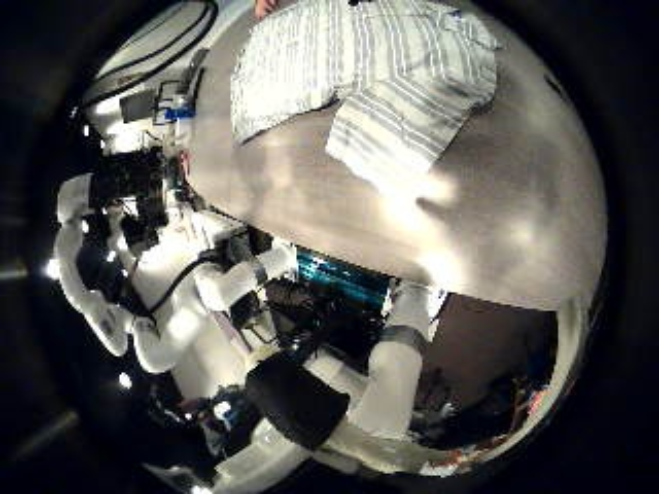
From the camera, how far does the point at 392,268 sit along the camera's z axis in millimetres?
267

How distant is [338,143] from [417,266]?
244 mm

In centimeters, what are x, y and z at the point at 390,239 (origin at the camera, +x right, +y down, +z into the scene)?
(11.2, -0.5, 25.2)

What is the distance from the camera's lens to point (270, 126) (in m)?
0.300

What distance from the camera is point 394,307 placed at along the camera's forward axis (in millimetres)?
313

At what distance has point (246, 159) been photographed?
0.414 metres

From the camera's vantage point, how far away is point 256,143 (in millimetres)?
363

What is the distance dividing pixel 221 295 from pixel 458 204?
533 millimetres

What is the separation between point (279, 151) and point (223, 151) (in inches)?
14.23

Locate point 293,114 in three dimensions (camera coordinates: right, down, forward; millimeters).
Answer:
(-62, -261, 255)

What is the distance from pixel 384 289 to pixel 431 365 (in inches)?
60.89

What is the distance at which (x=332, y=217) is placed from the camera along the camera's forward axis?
30.6cm

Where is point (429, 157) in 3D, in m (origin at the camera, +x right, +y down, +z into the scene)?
(0.141, -0.115, 0.167)

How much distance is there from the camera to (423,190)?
7.72 inches

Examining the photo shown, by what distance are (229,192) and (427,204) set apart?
64.5cm

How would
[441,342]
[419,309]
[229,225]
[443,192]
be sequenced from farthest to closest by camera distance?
[229,225] → [441,342] → [419,309] → [443,192]

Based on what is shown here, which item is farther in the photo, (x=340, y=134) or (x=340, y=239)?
(x=340, y=239)

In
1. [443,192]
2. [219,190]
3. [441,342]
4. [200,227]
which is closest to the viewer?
[443,192]

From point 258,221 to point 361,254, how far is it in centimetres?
34.5

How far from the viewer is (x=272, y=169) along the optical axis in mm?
359

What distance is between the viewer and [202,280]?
1.185 feet

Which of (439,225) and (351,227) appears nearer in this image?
(439,225)
